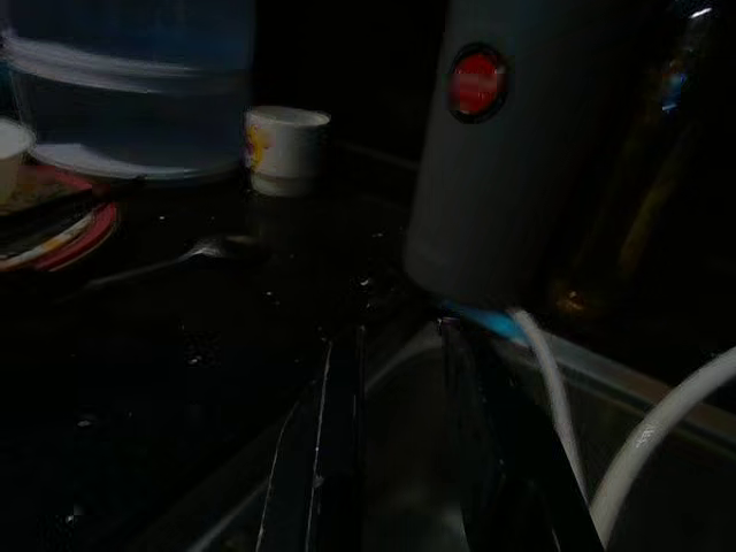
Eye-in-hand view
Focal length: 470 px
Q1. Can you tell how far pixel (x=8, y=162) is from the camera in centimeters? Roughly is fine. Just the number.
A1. 30

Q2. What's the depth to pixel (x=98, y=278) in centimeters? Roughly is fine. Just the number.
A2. 30

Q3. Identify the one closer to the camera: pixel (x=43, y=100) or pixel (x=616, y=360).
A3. pixel (x=616, y=360)

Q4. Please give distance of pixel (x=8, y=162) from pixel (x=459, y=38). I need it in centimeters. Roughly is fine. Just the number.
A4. 31

